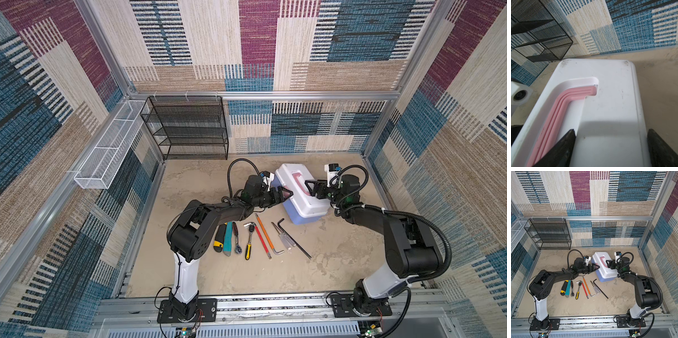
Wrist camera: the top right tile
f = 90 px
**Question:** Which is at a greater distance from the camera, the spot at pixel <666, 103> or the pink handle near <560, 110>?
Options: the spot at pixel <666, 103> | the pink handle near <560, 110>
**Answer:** the spot at pixel <666, 103>

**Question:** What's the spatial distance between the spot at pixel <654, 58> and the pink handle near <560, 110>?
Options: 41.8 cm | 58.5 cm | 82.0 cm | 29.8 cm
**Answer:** 29.8 cm

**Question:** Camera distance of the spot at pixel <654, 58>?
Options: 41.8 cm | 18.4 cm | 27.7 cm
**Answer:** 27.7 cm

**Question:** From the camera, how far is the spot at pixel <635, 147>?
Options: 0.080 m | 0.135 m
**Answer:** 0.080 m

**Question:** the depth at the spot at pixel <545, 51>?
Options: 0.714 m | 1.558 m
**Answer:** 0.714 m

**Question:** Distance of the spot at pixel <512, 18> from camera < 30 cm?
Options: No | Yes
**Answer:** No

